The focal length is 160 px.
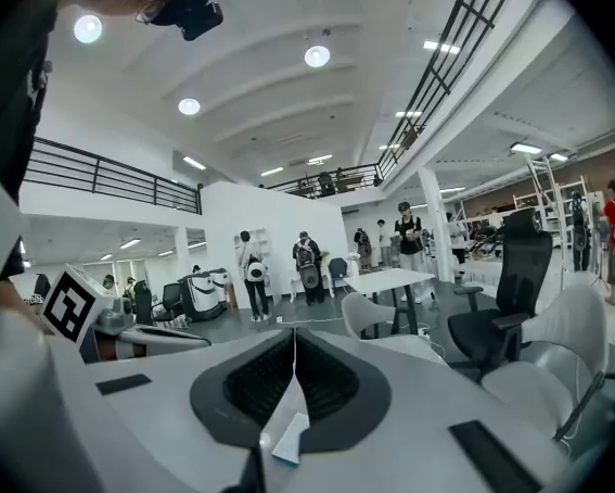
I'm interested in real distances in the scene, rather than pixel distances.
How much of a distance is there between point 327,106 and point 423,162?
440.3 cm

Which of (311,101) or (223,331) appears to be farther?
(311,101)

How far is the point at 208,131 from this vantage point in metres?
4.833

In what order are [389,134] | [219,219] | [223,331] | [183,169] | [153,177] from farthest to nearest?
[389,134] → [183,169] → [219,219] → [153,177] → [223,331]

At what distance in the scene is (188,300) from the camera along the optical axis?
119.50 inches

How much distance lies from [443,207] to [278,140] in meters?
6.564

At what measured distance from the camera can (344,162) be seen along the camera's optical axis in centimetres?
799.2

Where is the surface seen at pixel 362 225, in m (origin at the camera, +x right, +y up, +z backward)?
(2.089, 0.798, -6.042)

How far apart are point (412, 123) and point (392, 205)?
3.302 meters

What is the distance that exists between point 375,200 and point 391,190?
0.701m

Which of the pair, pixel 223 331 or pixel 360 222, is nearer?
pixel 223 331

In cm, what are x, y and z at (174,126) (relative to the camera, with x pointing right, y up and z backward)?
(-408.6, 380.7, -351.2)

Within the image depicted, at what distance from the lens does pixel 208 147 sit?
5.174 meters

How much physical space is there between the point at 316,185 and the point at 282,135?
8.848 ft

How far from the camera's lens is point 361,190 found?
5361mm

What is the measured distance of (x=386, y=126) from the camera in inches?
220.48

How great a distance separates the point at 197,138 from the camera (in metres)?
4.576

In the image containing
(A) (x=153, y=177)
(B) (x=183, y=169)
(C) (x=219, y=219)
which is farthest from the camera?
(B) (x=183, y=169)

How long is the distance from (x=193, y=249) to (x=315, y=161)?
7.219m

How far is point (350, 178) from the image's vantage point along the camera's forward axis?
18.785ft

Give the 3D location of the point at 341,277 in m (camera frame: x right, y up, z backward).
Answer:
(0.770, -0.702, -3.673)

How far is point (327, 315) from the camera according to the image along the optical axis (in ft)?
8.852
